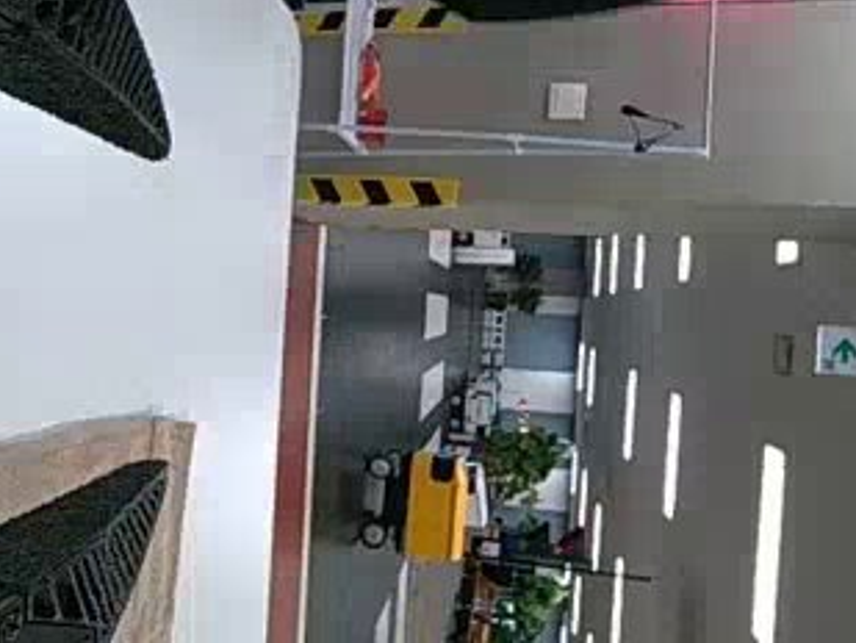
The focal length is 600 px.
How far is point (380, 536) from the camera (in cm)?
475.2
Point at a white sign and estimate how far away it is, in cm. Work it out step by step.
Pixel: (843, 336)
Opposite edges: (844, 328), (844, 375)
Size in the image = 375 − 328 = 47 px
Actual size ≈ 21.6 cm
Distance from the camera = focal length × actual size / size in the image = 600 × 21.6 / 47 = 275.7 cm
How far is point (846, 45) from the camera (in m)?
1.901
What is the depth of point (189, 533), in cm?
45.2
